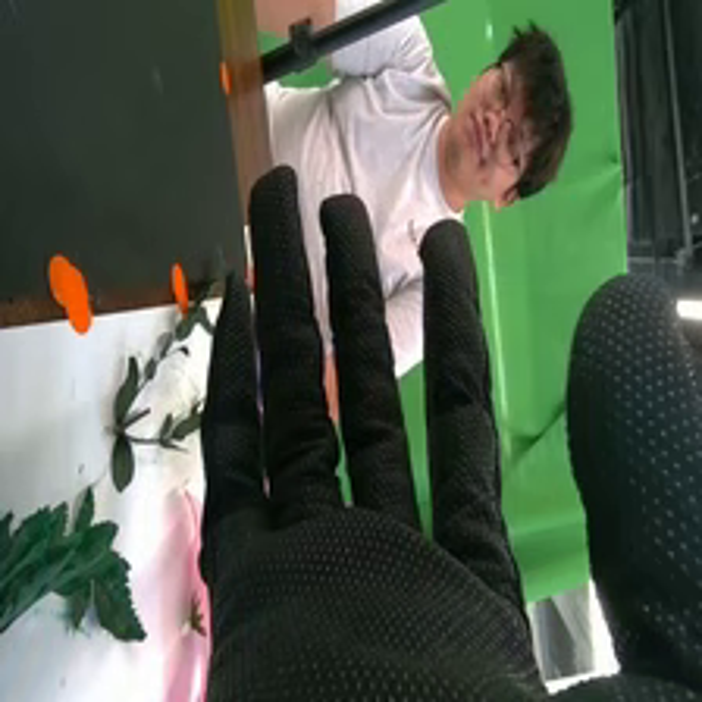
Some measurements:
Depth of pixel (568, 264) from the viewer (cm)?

133 centimeters.

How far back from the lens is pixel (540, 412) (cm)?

135 centimeters.

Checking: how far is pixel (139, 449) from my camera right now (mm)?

184 millimeters.

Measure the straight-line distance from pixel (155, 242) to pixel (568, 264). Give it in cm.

146 centimeters.

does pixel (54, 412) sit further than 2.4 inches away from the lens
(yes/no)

Yes.

